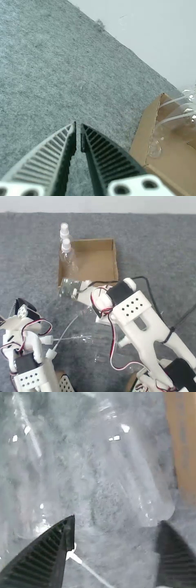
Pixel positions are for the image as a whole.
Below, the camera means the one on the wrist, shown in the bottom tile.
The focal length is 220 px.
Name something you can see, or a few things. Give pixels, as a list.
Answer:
- clear bottle (131, 465)

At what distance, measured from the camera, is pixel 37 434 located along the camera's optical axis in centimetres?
19.4

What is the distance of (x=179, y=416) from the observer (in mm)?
182

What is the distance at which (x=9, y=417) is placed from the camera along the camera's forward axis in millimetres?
188

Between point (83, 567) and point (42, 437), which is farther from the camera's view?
point (83, 567)

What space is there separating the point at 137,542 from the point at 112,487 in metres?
0.071

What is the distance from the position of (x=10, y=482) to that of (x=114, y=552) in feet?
0.423

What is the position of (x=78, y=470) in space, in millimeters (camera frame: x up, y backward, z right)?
(18, -207, -19)

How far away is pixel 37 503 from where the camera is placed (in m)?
0.211

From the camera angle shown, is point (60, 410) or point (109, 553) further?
point (109, 553)

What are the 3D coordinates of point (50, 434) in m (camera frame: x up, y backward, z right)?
(0.050, -0.195, -0.043)

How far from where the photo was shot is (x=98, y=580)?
24.7 cm

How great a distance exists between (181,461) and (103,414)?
0.273 ft

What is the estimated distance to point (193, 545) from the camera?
0.253m

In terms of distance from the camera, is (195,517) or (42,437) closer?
(42,437)

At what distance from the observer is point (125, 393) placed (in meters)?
0.194

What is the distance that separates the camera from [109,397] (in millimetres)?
193

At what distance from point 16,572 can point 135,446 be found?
0.153 meters
